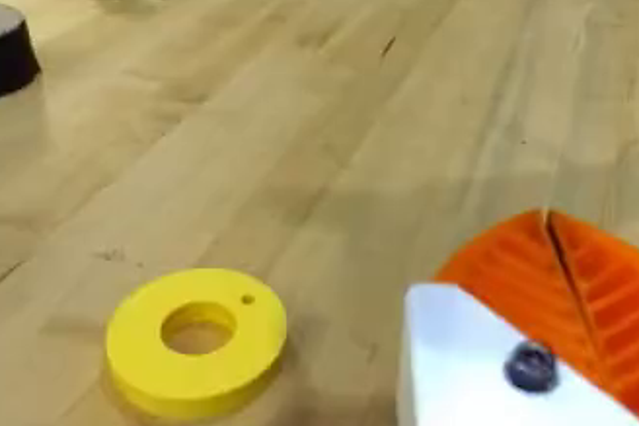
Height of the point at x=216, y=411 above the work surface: 0.00 m
